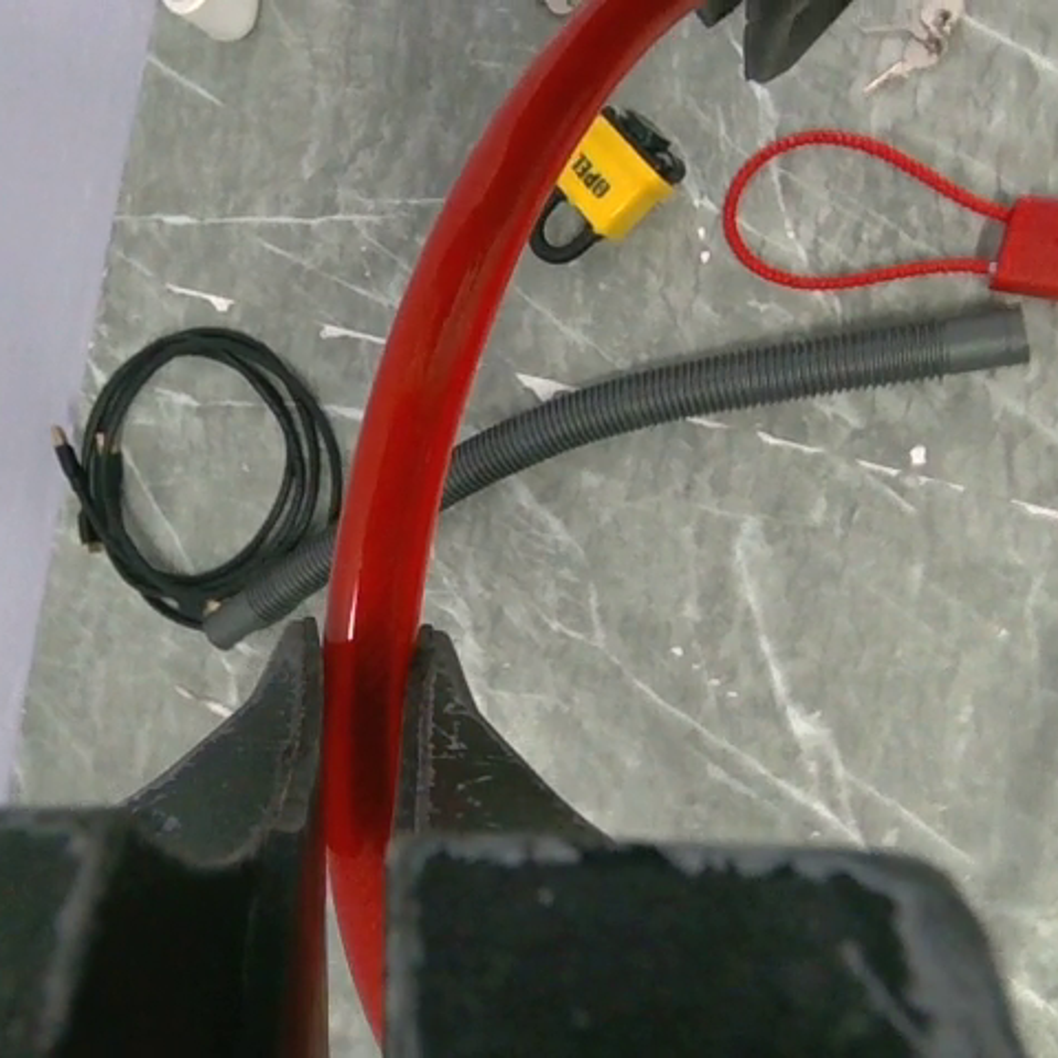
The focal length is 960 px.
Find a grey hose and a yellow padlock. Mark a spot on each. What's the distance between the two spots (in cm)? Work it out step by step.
Grey hose: at (869, 358), depth ≈ 36.9 cm
Yellow padlock: at (622, 175), depth ≈ 39.9 cm
Gap across the image ≈ 12.2 cm
Depth gap = 39.9 - 36.9 = 3.0 cm
Straight-line distance = sqrt(gap across the image^2 + depth gap^2) = sqrt(12.2^2 + 3.0^2) = 12.6 cm
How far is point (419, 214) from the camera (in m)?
0.473
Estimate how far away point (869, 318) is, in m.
0.386
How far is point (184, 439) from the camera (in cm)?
54.6
